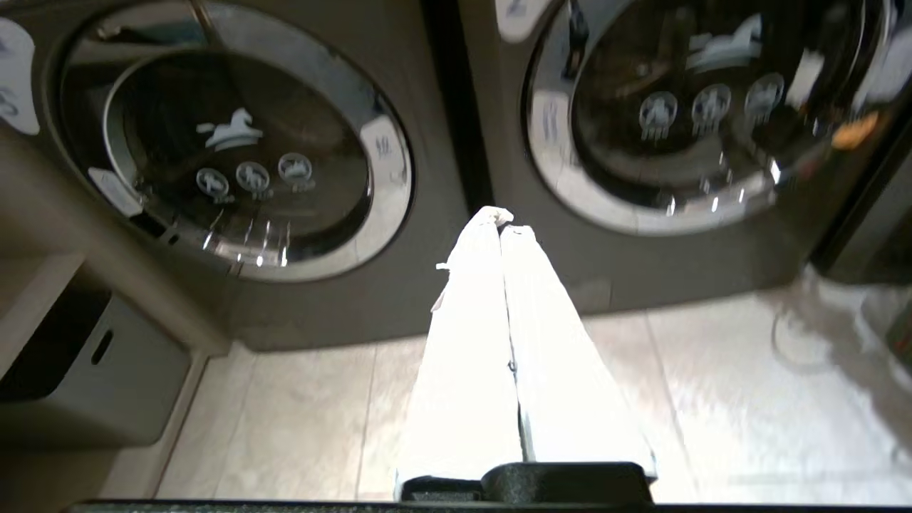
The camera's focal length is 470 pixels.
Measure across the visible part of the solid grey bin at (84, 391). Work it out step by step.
Real size ≈ 41.0 cm
Endpoints: (41, 449), (143, 315)
Apparent size = √((143 - 41)² + (449 - 315)²) = 168 px
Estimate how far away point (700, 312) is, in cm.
109.6
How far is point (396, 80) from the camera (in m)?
0.67
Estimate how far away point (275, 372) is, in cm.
121.5
